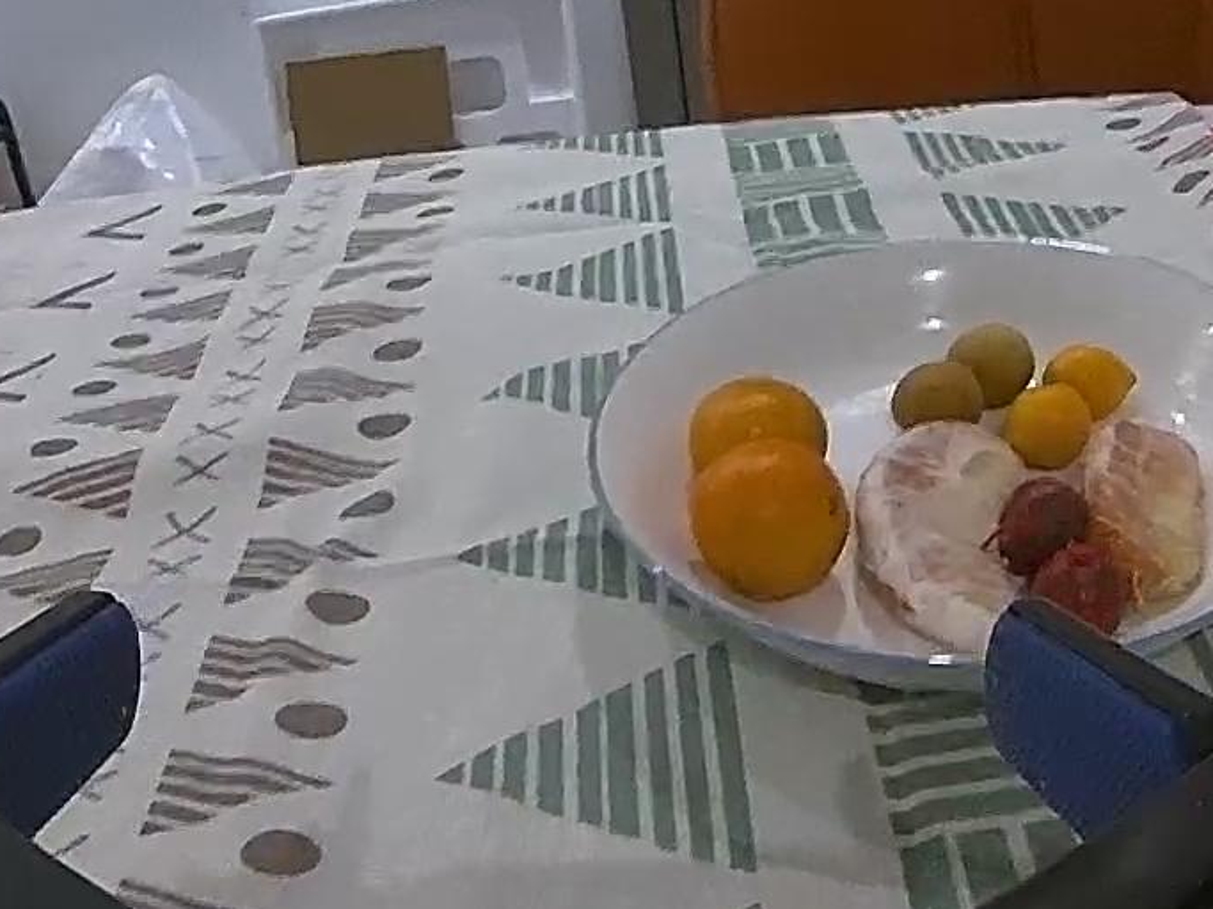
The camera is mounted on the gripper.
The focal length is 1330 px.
If I drag the smooth round orange at [768, 506] straight toward the orange fruit at [1045, 426], which way does it move in the image, right or left? Format: JSON
Answer: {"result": "right"}
If detections are sorted by top-left-origin y in descending order, which comes first, the smooth round orange at [768, 506] or the green fruit at [995, 354]? Format: JSON
Answer: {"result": "the smooth round orange"}
If the robot finishes with the green fruit at [995, 354] and moves on to the smooth round orange at [768, 506], is its sideways motion in the image to the left or right? Format: JSON
Answer: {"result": "left"}
If air were blown at the white plate at [848, 322] from the photo's middle outward, which way would the white plate at [848, 322] be pushed, right or left? Format: JSON
Answer: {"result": "right"}
The orange fruit at [1045, 426] lands on which side, right or left, if the image is flipped side-to-side? Format: JSON
Answer: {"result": "left"}
Suppose two copies of the green fruit at [995, 354] slid sideways at the same speed in opposite directions. Which way, left or right, is the one that exits the photo first going? Format: JSON
Answer: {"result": "right"}
